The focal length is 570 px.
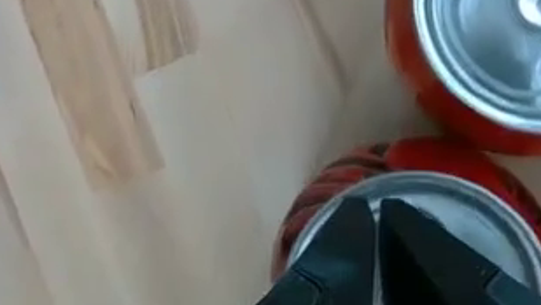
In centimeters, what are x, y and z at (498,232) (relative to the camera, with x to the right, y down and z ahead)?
(7.0, 2.4, 16.9)

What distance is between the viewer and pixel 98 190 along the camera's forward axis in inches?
12.20

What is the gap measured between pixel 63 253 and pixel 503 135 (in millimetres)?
262

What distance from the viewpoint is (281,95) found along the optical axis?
0.285 metres

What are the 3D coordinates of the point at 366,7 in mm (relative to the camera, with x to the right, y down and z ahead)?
(48, -71, 273)

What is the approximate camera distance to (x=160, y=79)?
0.981ft

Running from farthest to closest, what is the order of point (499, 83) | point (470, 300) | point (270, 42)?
point (270, 42) → point (499, 83) → point (470, 300)

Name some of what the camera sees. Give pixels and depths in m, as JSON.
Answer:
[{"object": "red can", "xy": [519, 232], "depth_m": 0.167}]

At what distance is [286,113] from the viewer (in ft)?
0.934

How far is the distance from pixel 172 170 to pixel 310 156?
2.85 inches

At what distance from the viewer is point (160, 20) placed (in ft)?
0.975

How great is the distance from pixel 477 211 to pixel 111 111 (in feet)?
0.667

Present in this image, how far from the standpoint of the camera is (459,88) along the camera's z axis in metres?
0.108

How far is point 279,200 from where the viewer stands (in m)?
0.287

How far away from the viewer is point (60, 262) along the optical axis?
317 mm

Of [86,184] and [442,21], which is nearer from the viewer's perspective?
[442,21]

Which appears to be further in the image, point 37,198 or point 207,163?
point 37,198

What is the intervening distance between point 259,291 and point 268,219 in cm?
3.7
